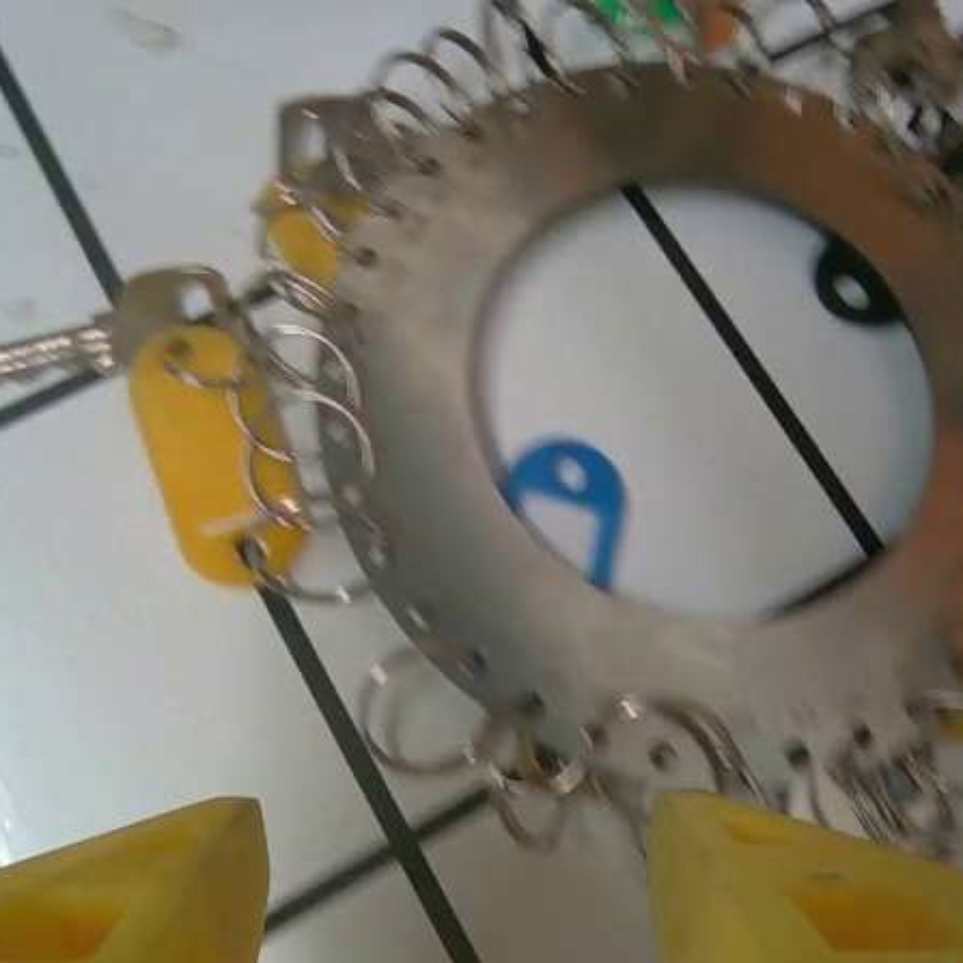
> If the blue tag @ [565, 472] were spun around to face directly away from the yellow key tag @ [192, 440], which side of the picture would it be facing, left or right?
Right
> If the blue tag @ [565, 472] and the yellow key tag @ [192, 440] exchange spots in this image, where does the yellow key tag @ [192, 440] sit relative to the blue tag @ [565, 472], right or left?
Right
